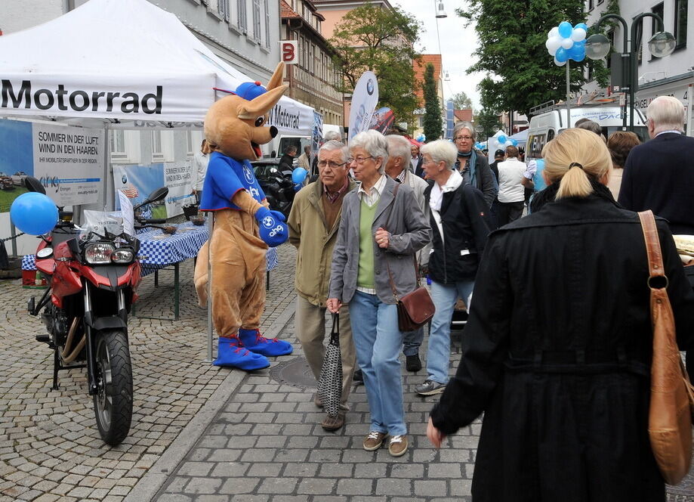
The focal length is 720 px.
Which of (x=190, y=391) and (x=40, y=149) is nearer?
(x=190, y=391)

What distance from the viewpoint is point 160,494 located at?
390 centimetres

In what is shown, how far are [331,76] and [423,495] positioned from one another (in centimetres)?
5678

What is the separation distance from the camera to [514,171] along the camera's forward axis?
11289 millimetres

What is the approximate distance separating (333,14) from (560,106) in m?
61.5

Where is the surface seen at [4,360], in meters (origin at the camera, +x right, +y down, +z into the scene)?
(-3.02, 0.96, 6.39)

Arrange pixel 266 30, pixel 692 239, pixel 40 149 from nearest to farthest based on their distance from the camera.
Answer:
pixel 692 239, pixel 40 149, pixel 266 30

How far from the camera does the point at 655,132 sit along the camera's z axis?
4.80 meters

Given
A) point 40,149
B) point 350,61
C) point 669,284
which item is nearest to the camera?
point 669,284

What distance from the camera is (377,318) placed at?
446 cm

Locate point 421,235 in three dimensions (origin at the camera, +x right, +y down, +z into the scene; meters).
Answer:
(0.45, -0.09, 4.39)

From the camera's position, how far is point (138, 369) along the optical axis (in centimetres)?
612

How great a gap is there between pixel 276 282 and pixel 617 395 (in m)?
8.49

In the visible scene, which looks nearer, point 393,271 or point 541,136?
point 393,271

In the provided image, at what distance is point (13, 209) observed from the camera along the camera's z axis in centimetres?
480

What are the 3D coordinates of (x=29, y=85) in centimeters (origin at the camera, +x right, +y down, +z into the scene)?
(-275, -143, 626)

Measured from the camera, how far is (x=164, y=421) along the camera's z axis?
4949 mm

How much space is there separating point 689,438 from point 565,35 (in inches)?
623

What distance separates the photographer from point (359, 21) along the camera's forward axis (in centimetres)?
4762

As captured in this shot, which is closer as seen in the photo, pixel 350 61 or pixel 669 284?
pixel 669 284

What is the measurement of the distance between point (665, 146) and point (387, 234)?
193cm

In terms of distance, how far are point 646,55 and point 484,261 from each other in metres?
30.8

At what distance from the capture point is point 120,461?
4309mm
